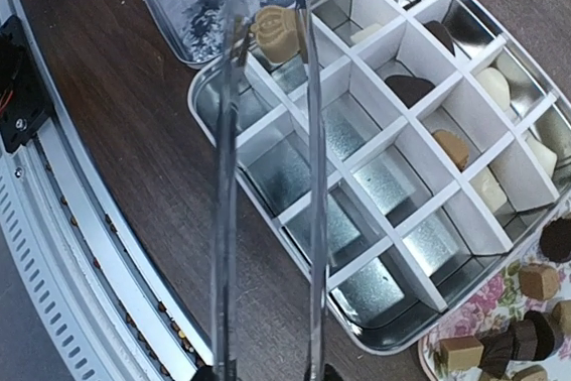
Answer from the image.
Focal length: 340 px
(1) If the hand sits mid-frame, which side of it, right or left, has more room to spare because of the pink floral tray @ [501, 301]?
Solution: Left
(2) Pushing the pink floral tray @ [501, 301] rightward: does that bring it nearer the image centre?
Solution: No
